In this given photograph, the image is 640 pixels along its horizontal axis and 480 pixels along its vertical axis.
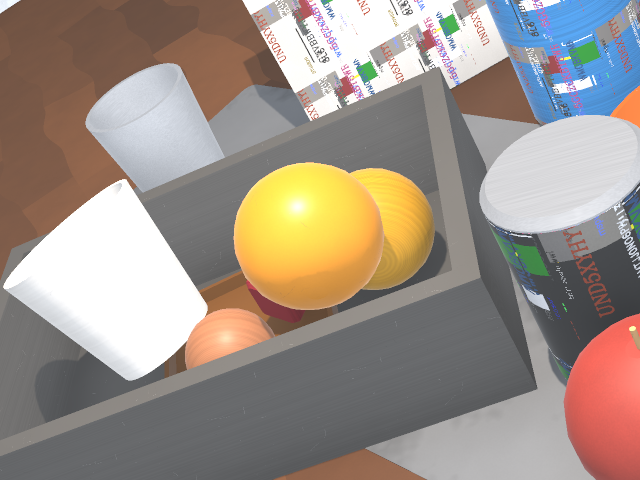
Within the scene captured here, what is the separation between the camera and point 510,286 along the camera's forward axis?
23.05 inches

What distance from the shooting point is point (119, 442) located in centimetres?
55.5

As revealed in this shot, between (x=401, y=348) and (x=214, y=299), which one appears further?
(x=214, y=299)

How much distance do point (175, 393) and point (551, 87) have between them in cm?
28.5

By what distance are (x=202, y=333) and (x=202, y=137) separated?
0.189 metres

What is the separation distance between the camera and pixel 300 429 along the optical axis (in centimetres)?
55.1

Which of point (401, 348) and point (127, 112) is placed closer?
point (401, 348)

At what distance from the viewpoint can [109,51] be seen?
1161 millimetres

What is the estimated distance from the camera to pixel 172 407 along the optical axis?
54.1 cm

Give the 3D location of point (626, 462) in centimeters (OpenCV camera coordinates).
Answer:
(11.3, 8.2, 41.7)

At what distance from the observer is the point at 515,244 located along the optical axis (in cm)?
46.6

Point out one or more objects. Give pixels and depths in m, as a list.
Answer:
- can [570,226]: 0.445 m

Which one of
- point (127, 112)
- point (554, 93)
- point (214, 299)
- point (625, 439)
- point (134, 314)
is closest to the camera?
point (625, 439)

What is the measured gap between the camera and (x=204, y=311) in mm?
617

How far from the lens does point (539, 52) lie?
0.640 metres

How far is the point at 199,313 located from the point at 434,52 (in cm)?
27.0

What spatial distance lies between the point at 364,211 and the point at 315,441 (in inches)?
4.56

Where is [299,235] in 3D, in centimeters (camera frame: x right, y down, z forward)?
(-1.0, -0.2, 53.3)
